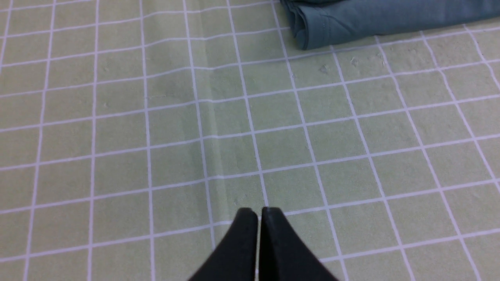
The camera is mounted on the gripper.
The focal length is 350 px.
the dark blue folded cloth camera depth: 33.5 centimetres
